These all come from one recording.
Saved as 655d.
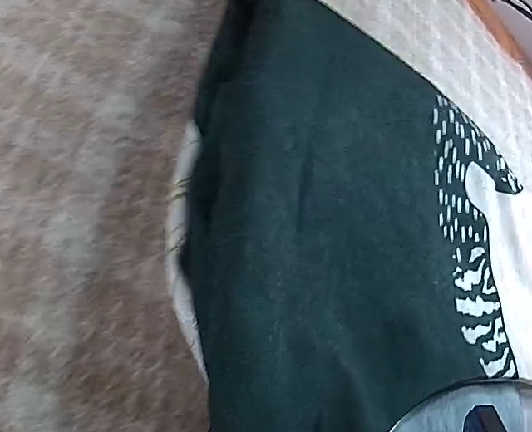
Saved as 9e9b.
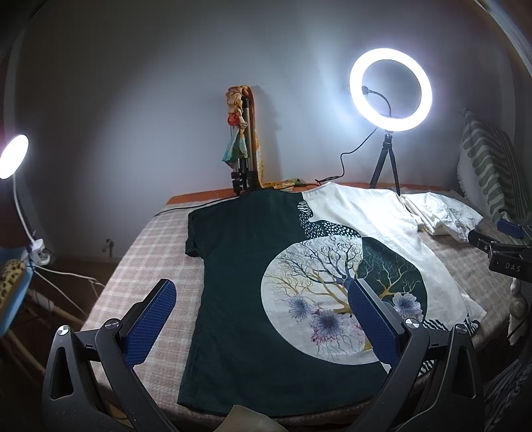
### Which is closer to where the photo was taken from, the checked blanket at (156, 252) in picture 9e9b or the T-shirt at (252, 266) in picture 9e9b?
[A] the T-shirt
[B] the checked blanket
A

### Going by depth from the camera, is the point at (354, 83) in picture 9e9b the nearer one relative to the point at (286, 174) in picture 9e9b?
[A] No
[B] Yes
B

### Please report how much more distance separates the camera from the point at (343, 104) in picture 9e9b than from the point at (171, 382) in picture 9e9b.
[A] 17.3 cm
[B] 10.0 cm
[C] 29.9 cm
C

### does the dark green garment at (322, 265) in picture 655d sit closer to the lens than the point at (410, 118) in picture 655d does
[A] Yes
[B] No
A

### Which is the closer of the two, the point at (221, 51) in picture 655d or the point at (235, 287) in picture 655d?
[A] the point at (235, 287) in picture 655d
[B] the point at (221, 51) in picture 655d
A

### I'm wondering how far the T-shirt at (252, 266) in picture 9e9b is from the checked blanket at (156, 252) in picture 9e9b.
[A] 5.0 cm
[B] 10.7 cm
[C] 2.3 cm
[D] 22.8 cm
D

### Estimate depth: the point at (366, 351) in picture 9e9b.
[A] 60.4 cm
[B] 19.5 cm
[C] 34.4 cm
B

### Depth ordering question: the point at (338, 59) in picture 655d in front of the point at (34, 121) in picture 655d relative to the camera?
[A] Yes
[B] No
B

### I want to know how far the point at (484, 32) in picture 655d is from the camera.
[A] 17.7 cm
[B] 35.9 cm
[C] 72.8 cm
B

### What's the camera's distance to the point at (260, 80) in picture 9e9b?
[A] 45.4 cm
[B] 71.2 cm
A

